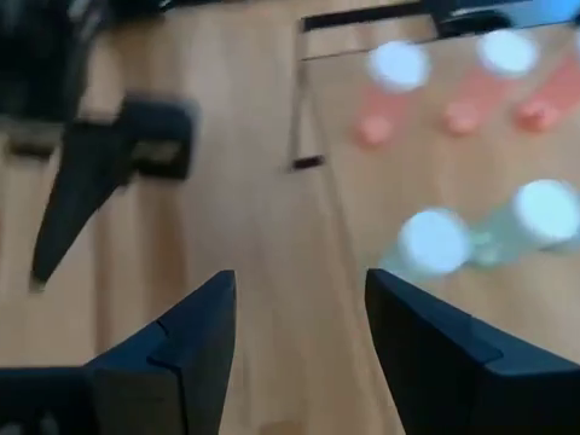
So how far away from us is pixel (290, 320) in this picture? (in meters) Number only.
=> 0.346
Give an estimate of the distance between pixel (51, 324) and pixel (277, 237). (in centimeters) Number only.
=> 21.8
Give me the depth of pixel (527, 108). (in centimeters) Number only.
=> 24.6
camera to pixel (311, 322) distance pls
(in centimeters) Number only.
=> 34.6
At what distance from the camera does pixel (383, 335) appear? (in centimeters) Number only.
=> 9.4
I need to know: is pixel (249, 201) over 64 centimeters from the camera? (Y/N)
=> N
